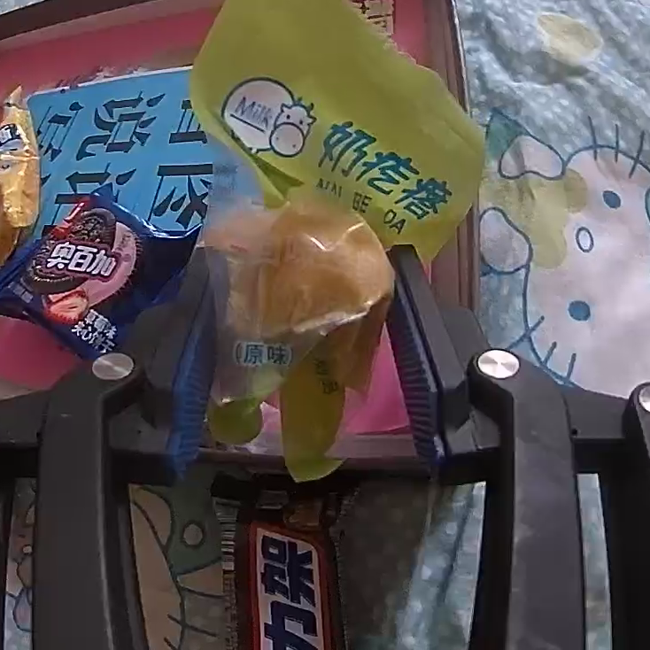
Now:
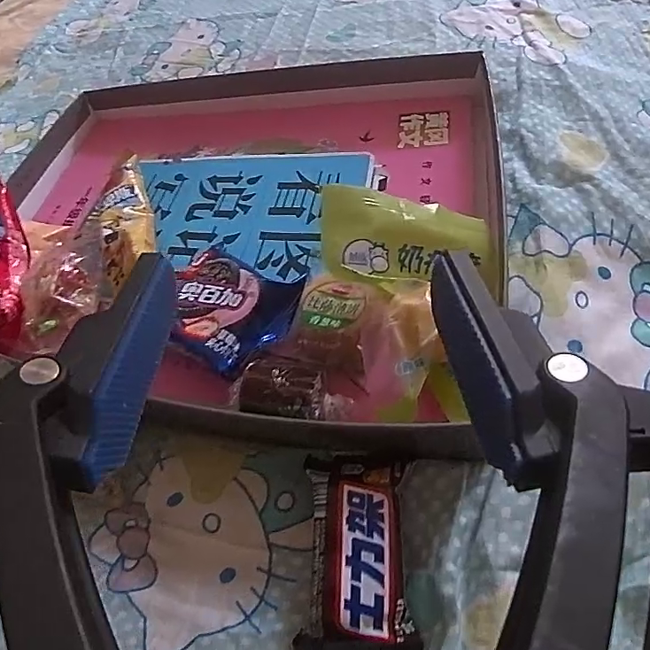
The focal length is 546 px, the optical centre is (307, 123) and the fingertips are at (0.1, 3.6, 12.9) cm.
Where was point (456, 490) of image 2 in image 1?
[417, 527]
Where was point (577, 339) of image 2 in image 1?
[582, 299]
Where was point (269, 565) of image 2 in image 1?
[182, 614]
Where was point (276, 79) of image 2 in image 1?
out of view
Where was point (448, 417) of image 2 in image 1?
[402, 427]
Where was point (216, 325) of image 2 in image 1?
[85, 303]
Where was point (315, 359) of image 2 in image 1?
[213, 343]
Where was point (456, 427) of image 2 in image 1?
[403, 433]
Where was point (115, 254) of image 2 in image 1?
out of view
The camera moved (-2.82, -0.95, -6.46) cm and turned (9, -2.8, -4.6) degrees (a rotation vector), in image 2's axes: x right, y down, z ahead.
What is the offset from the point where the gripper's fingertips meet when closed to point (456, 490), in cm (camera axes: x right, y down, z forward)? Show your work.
Match in image 1: (417, 527)
Lens distortion: large, but it has little effect on this depth
With the camera's turn undone = (417, 527) rotated by (-9, 2.8, 4.6) degrees = (422, 695)
Shift in y = 695 - 490 = 205 px
Pixels from centre = 695 - 123 = 572 px
Depth = (focal length · move down - pixels from centre · move ahead) / shift = (546 · (-0.95) - 572 · (-6.46)) / 205 = (-518.7 - (-3695.12)) / 205 = 3176.42 / 205 = 15.5 cm
Right of the camera ≈ 5.3 cm
Down from the camera ≈ 12.9 cm
From the fingertips = (right, down, depth) - fingertips = (5.3, 12.9, 15.5) - (0.1, 3.6, 12.9) = (5.2, 9.3, 2.6) cm
Between the fingers? no
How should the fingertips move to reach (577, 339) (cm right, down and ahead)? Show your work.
Match in image 1: (582, 299)
Lens distortion: too large to triangulate
Depth ≈ 18.6 cm
Right of the camera ≈ 10.8 cm
Down from the camera ≈ 8.6 cm
From the fingertips = (right, down, depth) - fingertips = (10.8, 8.6, 18.6) - (0.1, 3.6, 12.9) = (10.7, 5.0, 5.7) cm
Between the fingers? no
